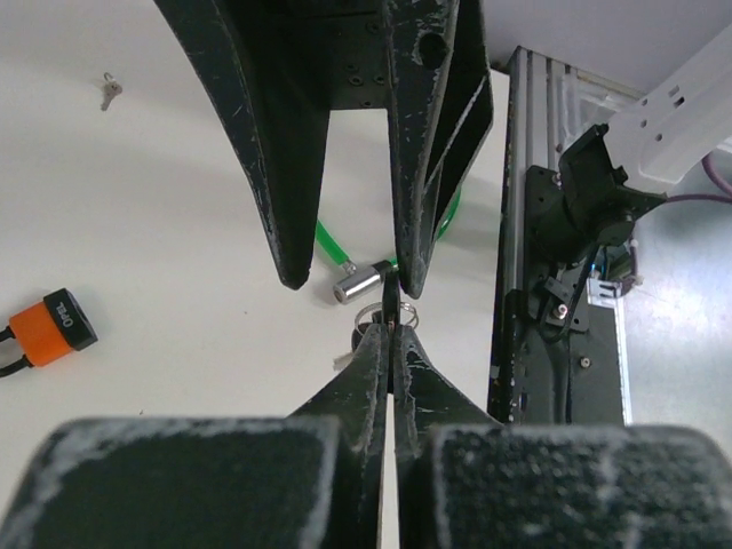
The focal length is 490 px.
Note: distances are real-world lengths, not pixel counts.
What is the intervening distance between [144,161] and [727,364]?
2.090 feet

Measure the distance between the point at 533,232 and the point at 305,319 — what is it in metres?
0.260

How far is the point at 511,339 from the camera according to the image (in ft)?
1.531

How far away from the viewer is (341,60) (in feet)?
0.575

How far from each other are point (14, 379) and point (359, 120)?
39.1 centimetres

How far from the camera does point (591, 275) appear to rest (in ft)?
1.705

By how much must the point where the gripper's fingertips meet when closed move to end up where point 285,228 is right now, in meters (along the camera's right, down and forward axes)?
(-0.035, -0.034, 0.024)

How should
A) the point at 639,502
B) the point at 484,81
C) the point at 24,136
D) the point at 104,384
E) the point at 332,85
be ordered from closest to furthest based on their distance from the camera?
the point at 639,502 < the point at 484,81 < the point at 332,85 < the point at 104,384 < the point at 24,136

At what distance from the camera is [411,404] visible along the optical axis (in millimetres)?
86

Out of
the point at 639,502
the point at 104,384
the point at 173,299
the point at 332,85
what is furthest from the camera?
the point at 173,299

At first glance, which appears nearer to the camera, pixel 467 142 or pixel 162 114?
pixel 467 142

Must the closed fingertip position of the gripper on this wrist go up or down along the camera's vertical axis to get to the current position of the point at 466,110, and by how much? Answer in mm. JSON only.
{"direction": "up", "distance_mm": 74}

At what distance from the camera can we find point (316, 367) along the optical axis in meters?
0.416

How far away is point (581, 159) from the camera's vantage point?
16.51 inches

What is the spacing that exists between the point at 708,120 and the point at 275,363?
14.69 inches

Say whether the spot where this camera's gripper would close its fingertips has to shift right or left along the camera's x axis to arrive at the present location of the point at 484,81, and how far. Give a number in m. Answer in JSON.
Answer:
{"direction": "right", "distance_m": 0.033}

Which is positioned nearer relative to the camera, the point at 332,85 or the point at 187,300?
the point at 332,85

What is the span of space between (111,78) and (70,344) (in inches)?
10.95

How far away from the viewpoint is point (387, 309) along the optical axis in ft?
0.510

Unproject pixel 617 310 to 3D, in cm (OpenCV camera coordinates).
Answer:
(27.0, 3.9, 51.0)

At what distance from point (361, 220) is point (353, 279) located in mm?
77

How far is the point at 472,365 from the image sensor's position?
1.470ft

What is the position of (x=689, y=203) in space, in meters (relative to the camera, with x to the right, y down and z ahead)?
(0.423, -0.094, 0.613)

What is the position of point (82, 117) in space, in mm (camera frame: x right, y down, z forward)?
(-262, -146, 473)

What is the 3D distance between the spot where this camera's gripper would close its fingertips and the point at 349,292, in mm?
287

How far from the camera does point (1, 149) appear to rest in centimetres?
44.1

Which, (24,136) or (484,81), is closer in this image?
(484,81)
